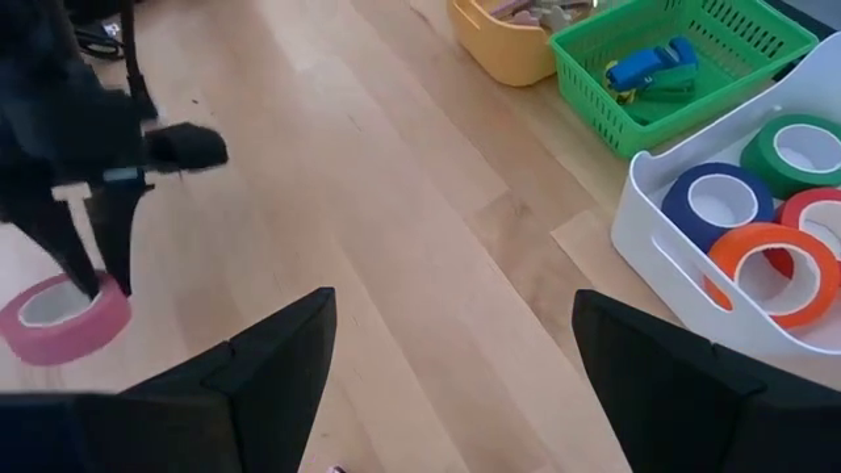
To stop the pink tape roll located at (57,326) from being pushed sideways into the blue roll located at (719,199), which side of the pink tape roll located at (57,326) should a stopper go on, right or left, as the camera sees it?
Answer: right
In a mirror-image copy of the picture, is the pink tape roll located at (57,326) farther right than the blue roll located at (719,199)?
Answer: yes
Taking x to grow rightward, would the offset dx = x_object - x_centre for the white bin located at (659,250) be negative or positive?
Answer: positive
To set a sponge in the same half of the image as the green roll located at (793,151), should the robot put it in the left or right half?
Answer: right
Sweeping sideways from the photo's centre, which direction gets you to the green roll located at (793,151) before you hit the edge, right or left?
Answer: right
